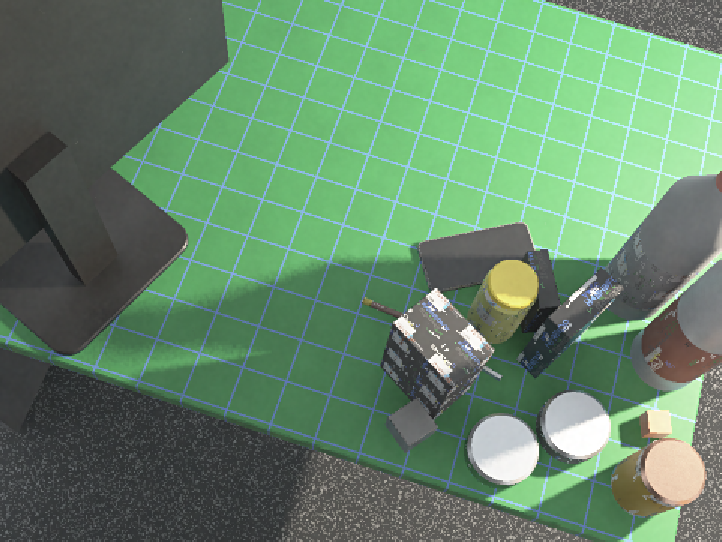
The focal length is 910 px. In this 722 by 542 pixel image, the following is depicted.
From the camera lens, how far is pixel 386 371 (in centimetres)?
111.5

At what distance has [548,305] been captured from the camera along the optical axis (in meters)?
1.069

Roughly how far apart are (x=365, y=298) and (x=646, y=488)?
1.323 ft

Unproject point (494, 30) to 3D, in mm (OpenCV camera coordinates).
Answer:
(197, -351, 1331)

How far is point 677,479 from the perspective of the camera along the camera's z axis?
0.982 metres

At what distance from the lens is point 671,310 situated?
1.031 meters

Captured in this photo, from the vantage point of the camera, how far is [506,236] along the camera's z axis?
1.195m

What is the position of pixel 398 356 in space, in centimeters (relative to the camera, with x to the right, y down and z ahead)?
(4.4, 9.8, 103.4)

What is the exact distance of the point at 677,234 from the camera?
96.0 cm

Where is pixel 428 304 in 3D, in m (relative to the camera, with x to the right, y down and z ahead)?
(0.074, 0.036, 0.984)

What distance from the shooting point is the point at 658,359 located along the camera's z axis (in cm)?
107.8

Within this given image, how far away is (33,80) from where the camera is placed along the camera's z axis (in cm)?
83.7

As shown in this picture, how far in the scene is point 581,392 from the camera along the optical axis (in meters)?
1.093
